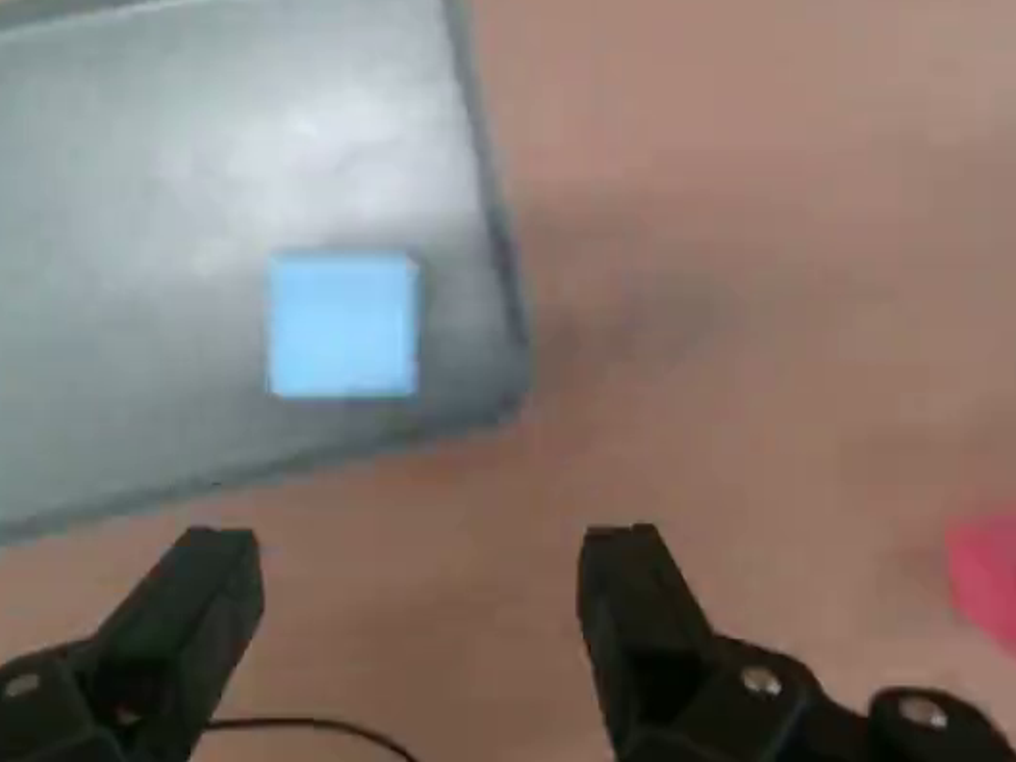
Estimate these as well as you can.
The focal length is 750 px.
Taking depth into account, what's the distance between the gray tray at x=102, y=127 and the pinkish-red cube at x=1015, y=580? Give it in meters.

roughly 0.527 m

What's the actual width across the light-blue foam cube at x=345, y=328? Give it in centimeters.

The light-blue foam cube at x=345, y=328: about 6.4 cm.

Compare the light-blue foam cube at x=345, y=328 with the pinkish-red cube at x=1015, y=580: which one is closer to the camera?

Going with the light-blue foam cube.

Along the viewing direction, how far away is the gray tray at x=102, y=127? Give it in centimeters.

The camera is 35.4 cm from the gray tray at x=102, y=127.

